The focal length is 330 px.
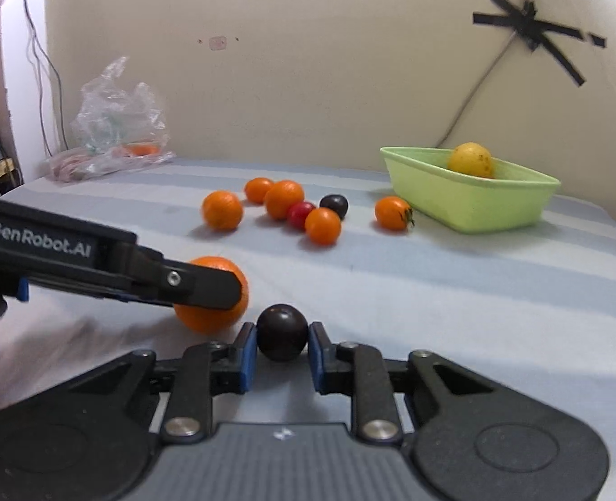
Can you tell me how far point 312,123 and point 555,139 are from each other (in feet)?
1.275

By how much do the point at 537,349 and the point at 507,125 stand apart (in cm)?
38.0

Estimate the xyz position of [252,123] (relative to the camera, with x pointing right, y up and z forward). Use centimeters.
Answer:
(-9.1, 21.6, 53.3)

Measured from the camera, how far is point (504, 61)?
14.19 inches

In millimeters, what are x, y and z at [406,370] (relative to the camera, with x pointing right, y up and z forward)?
(28, -33, 86)

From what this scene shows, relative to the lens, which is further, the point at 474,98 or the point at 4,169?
the point at 4,169

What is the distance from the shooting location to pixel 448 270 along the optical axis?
0.749 ft

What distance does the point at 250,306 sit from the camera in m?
0.200

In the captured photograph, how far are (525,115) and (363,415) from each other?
1.652 feet

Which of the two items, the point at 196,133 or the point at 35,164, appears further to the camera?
the point at 35,164

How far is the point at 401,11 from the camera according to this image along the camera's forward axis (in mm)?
375

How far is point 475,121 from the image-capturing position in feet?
1.375

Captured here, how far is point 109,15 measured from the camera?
0.487 metres

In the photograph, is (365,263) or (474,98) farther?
(474,98)

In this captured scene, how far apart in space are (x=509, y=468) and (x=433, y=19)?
0.508 m

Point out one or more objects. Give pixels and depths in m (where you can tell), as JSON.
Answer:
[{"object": "orange", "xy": [210, 316]}, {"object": "red fruit", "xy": [299, 214], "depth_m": 0.281}, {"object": "dark plum", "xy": [282, 332], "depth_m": 0.126}, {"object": "cable", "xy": [497, 59]}, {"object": "clear plastic bag", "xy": [118, 124]}, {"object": "yellow fruit", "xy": [469, 160], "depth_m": 0.352}]

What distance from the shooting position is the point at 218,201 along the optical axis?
0.272m

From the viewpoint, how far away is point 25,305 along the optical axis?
190 millimetres
